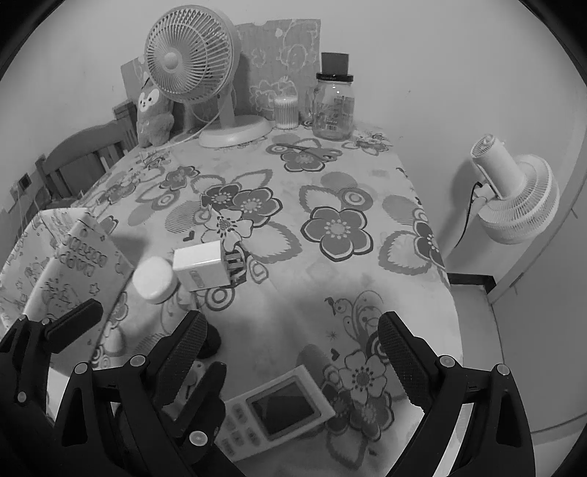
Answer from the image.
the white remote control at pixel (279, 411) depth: 0.120 meters
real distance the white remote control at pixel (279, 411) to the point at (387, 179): 0.333 meters
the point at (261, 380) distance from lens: 0.150 meters
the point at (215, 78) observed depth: 0.286 meters
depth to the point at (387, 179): 0.319 meters
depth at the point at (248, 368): 0.157 meters
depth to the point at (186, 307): 0.191 meters
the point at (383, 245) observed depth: 0.232 meters
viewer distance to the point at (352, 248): 0.230 meters
